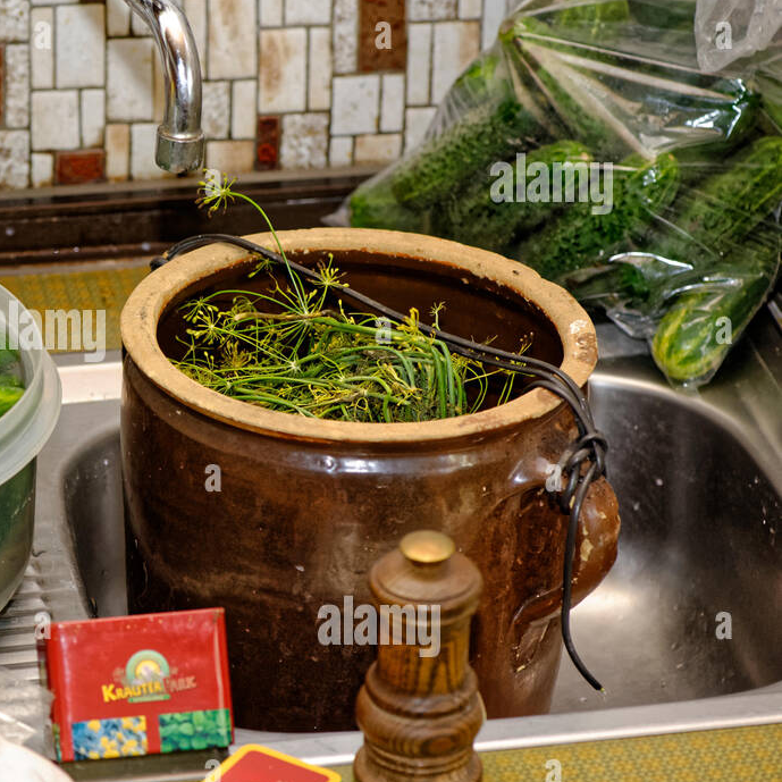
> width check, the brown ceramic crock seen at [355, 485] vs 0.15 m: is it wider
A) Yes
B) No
A
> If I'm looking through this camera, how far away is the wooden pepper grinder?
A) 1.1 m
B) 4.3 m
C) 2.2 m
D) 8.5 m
A
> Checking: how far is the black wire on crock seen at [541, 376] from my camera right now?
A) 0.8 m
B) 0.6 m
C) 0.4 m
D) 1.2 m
D
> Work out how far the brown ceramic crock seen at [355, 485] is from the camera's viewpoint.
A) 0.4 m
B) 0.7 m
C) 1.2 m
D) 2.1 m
C
